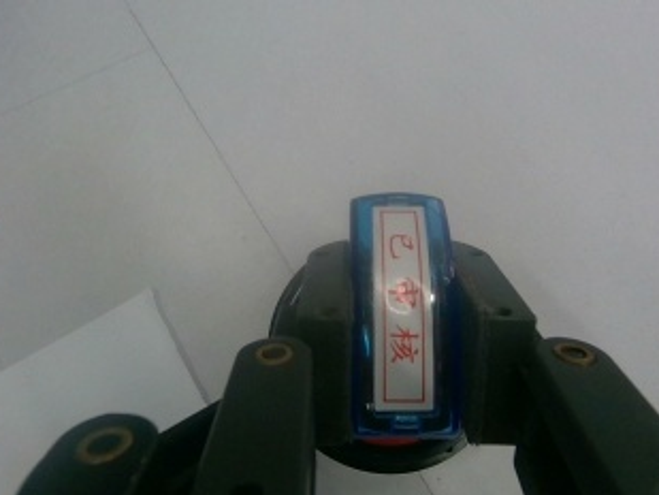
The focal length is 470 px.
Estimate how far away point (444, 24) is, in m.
0.194
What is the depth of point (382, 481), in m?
0.134
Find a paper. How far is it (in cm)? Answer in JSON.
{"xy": [109, 370], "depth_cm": 14.4}
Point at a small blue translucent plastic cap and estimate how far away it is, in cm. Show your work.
Position in the image: (406, 395)
Edge pixels: (404, 194), (406, 435)
Apparent size = √((406 - 404)² + (435 - 194)²) = 241 px
True size ≈ 4.6 cm
Depth = focal length × true size / apparent size = 470 × 4.6 / 241 = 9.0 cm
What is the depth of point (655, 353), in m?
0.149
